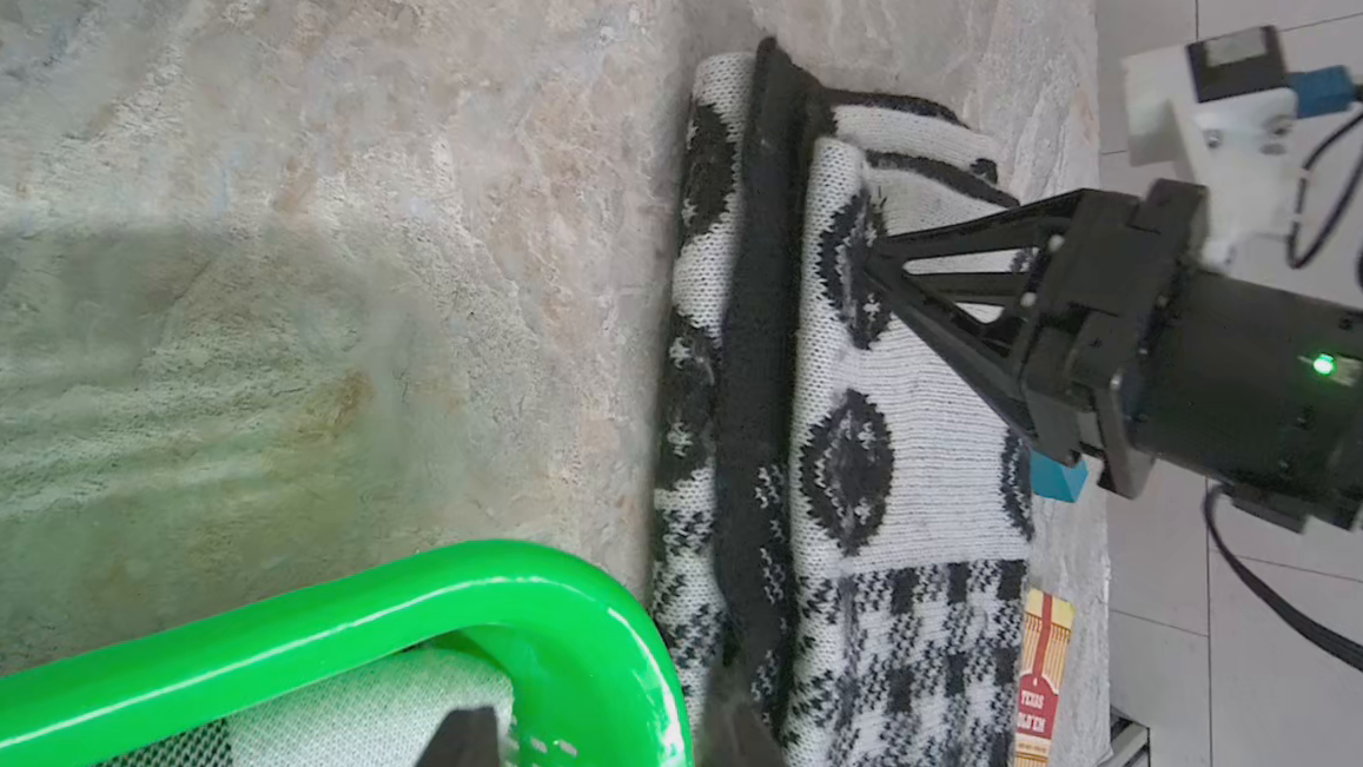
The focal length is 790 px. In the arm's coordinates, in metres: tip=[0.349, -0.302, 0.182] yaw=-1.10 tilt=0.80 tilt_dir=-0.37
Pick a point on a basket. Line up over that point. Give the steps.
Basket: pixel (20, 727)
Spot straight below the gripper: (265, 471)
Error right in the image ≈ -0.057 m
Error up in the image ≈ -0.016 m
Image right, in the arm's axes = (cos(yaw), sin(yaw)) = (cos(-1.10), sin(-1.10)) = (0.454, -0.891)
Image up, in the arm's axes = (-sin(yaw), cos(yaw)) = (0.891, 0.454)
Move = error right × image right + error up × image up = -0.057 × (0.454, -0.891) + (-0.016) × (0.891, 0.454) = (-0.040, 0.044) m
New position = tip + move = (0.349, -0.302) + (-0.040, 0.044) = (0.309, -0.258) m
Length of the move = √((-0.040)² + 0.044²) = 0.059 m
Lined up to begin with (within 0.02 m)? 0.059 ≥ 0.02, so no
